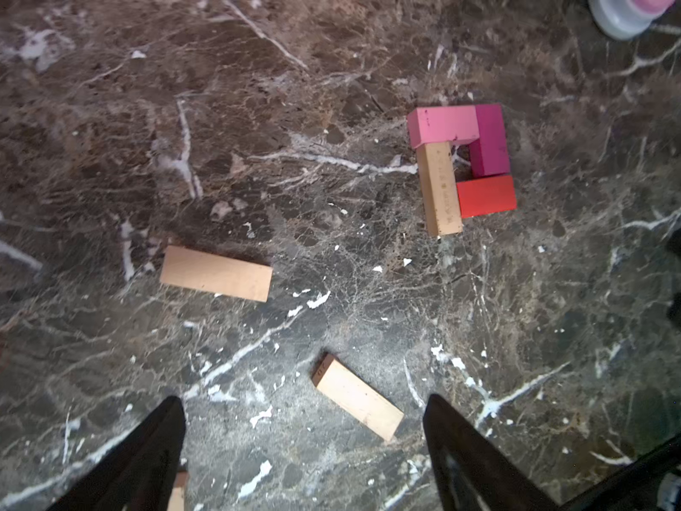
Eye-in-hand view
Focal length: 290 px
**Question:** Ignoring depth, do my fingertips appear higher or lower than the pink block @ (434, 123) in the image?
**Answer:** The fingertips are lower in the image.

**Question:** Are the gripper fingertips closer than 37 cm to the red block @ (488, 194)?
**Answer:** yes

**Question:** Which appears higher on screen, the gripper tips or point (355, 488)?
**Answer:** The gripper tips are higher in the picture.

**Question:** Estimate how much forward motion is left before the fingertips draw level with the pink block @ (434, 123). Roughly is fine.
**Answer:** 20 cm.

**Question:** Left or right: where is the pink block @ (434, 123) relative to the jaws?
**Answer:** From what I can see, right.

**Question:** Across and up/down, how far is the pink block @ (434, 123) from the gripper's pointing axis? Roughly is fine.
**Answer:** Move the gripper 12 cm right and 7 cm up.

